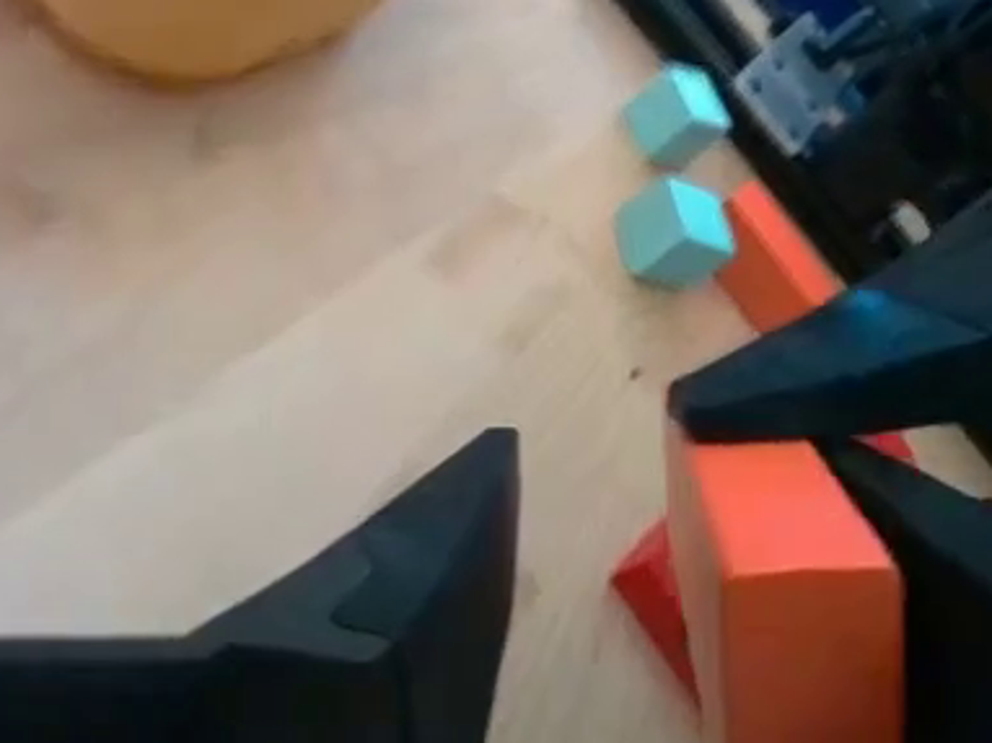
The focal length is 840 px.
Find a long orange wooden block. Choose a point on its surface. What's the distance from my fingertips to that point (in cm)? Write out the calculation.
Where the fingertips would meet: pixel (652, 475), depth ≈ 11.0 cm
Long orange wooden block: pixel (778, 280), depth ≈ 34.9 cm
Ahead = object depth − fingertip depth = 34.9 − 11.0 = 23.9 cm
Right of the fingertips ≈ 7.5 cm
Down from the fingertips ≈ -3.9 cm
Distance = √(ahead² + right² + down²) = √(23.9² + 7.5² + (-3.9)²) = 25.4 cm
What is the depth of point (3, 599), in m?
0.146
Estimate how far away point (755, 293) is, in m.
0.356
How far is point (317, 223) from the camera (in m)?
0.231
